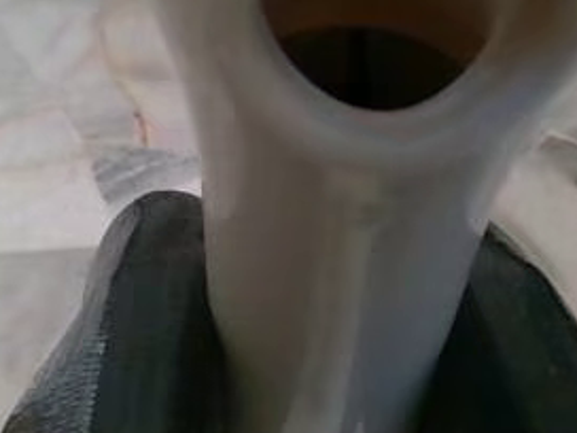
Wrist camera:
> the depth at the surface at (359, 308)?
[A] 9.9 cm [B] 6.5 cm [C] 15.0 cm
B
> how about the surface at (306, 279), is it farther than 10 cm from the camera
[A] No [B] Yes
A
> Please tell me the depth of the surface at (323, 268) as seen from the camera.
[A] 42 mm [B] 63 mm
B
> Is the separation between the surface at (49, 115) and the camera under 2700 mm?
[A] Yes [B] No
A
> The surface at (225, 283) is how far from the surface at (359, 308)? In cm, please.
1.1 cm
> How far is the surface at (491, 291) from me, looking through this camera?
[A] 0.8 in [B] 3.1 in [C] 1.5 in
B
